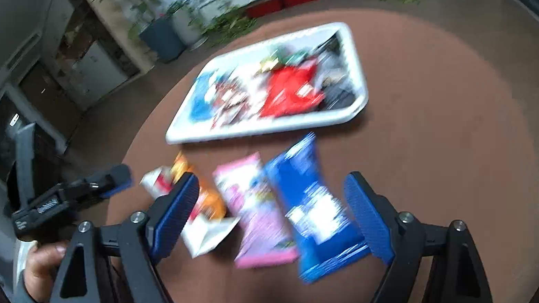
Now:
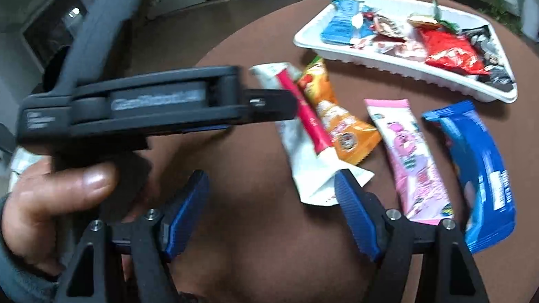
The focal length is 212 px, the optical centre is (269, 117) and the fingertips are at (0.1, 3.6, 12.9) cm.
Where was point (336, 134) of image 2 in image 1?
[199, 208]
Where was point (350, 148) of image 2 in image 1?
[211, 215]
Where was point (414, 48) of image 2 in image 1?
[257, 103]
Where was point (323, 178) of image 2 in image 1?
[201, 237]
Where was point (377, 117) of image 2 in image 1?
[222, 183]
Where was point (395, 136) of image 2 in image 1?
[230, 199]
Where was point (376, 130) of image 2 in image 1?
[220, 196]
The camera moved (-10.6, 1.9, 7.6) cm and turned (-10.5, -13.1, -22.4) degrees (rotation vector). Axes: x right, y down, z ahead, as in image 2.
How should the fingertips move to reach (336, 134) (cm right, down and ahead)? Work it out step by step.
Same point in image 1: (199, 208)
Lens distortion: too large to triangulate
Depth ≈ 15.3 cm
Right of the camera ≈ 5.0 cm
Down from the camera ≈ 1.3 cm
From the fingertips = (right, down, depth) - fingertips = (5.0, 1.3, 15.3) - (0.1, 3.6, 12.9) = (4.9, -2.3, 2.4) cm
If I closed now, would that point be between the fingertips? no
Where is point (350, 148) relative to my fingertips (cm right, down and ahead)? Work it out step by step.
Same point in image 1: (211, 215)
Lens distortion: too large to triangulate
Depth ≈ 14.5 cm
Right of the camera ≈ 5.8 cm
Down from the camera ≈ 2.3 cm
From the fingertips = (right, down, depth) - fingertips = (5.8, 2.3, 14.5) - (0.1, 3.6, 12.9) = (5.7, -1.3, 1.6) cm
If I closed now, would that point be between the fingertips? no
